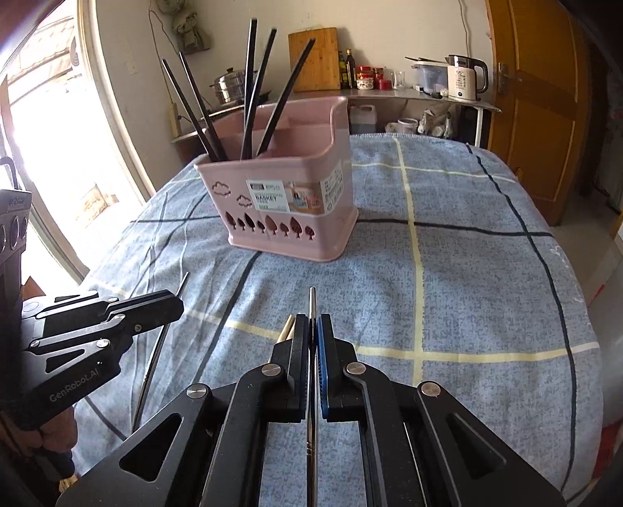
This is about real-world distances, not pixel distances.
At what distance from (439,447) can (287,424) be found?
4.90 inches

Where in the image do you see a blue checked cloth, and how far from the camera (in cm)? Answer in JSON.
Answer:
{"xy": [467, 273], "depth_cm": 18.8}

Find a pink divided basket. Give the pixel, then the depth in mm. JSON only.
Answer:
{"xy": [292, 218], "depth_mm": 217}

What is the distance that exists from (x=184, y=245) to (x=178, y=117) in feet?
4.508

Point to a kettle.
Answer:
(465, 78)

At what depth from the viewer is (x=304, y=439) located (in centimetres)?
12.7

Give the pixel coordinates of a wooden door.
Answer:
(537, 98)

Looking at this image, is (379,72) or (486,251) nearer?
(486,251)

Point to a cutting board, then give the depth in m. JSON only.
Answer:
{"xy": [314, 59], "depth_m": 1.043}

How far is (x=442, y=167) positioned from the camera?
13.22 inches

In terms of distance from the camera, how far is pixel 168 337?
199 mm

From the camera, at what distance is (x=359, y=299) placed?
0.647 ft

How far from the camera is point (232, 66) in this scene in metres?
1.162

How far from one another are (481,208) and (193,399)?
1.113 feet

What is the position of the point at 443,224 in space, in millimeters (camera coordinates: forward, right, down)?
(240, 151, -43)

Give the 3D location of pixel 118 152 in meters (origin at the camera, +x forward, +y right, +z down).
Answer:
(0.917, -1.076, -0.615)

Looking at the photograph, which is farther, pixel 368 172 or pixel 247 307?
pixel 368 172

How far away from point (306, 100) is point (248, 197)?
120 millimetres

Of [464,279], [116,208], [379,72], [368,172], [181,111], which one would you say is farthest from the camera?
[116,208]

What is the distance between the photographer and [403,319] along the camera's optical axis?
0.175 meters

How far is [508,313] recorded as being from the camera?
5.90 inches

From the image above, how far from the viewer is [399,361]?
153 mm
